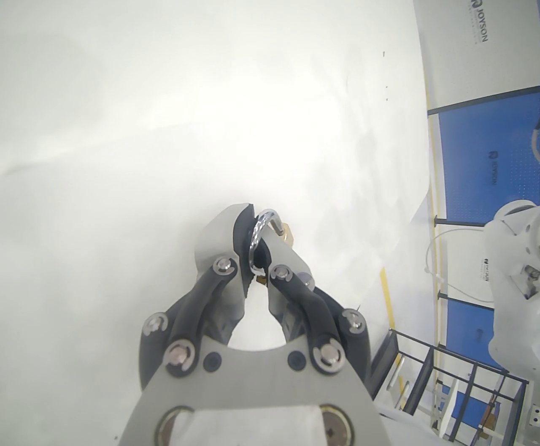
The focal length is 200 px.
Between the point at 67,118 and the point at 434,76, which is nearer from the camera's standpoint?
the point at 67,118

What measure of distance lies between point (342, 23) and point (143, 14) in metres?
0.217

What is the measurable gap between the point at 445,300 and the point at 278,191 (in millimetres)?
4215

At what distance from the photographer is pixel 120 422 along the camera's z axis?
11.6 cm

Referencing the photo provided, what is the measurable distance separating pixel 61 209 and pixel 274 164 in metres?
0.139

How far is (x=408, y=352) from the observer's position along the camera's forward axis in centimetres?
232.5

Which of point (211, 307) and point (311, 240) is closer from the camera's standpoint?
point (211, 307)

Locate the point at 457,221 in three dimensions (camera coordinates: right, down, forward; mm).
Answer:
(2527, -20, 2463)

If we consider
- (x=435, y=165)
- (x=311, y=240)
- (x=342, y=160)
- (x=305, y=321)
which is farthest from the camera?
(x=435, y=165)

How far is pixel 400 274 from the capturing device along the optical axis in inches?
85.02

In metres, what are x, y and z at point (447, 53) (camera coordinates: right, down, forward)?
(1.818, -1.654, 1.745)

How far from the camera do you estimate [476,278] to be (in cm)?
260.9

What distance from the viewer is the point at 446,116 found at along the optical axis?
6.924 feet

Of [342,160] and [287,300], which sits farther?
[342,160]

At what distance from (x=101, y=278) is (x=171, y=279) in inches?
1.45

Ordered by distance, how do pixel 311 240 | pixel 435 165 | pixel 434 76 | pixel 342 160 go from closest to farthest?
pixel 311 240
pixel 342 160
pixel 434 76
pixel 435 165

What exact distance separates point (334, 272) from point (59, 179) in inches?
9.94

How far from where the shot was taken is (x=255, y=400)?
0.050 m

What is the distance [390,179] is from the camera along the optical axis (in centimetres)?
32.4

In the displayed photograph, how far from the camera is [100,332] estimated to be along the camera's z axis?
107 mm

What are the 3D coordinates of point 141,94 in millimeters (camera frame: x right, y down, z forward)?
(-67, -71, 108)

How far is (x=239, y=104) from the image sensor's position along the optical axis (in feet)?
0.471

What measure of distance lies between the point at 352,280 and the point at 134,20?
0.324 metres
